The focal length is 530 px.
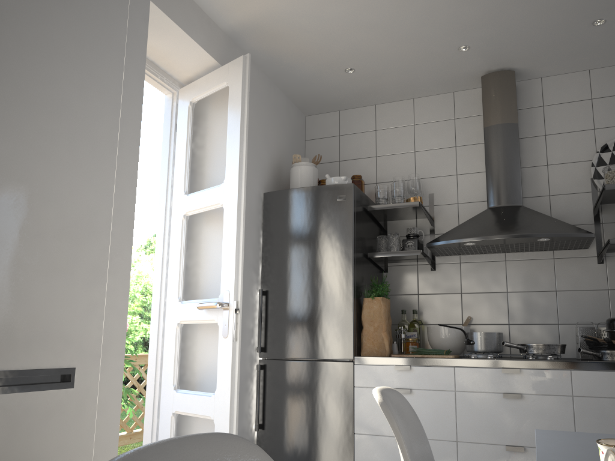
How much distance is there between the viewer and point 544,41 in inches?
116

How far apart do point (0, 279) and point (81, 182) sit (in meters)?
0.31

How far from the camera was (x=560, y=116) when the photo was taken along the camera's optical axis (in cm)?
327

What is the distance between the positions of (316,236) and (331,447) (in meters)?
1.14

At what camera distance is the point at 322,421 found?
2.83 metres

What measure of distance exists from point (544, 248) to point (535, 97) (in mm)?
980

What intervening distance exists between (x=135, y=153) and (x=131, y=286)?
10.8 metres

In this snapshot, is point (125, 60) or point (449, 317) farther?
point (449, 317)

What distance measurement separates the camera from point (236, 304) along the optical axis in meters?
2.44

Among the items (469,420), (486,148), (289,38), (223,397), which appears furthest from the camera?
(486,148)

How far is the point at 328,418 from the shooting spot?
2.82m

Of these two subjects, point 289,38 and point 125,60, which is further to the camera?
point 289,38

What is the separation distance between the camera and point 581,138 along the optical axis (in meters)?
3.20

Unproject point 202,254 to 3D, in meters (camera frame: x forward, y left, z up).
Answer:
(2.86, 0.56, -0.02)

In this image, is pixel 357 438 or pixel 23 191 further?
pixel 357 438

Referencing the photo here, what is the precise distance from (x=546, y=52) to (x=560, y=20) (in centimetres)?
32

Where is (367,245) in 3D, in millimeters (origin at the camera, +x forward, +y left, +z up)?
(3201, -359, 37)

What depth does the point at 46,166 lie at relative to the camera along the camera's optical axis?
3.76 feet

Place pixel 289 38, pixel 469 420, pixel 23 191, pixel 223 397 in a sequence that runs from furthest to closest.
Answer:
pixel 289 38, pixel 469 420, pixel 223 397, pixel 23 191

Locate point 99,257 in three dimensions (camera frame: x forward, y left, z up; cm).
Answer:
(128, 50, -1)

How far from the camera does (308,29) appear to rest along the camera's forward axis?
9.43 ft

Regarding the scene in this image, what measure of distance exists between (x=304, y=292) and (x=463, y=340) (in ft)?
3.14

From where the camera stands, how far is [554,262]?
315 centimetres
